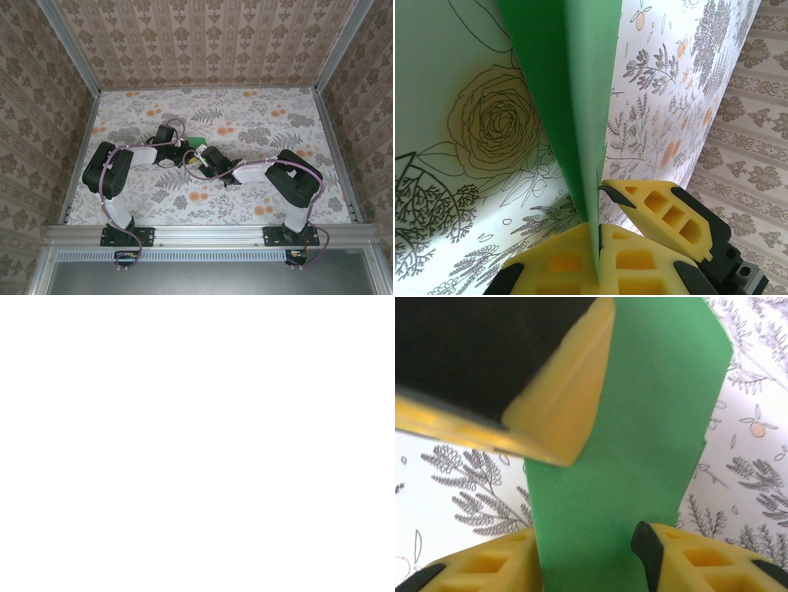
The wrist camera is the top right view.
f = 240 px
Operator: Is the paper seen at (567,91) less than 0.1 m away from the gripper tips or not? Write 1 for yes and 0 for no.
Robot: 1
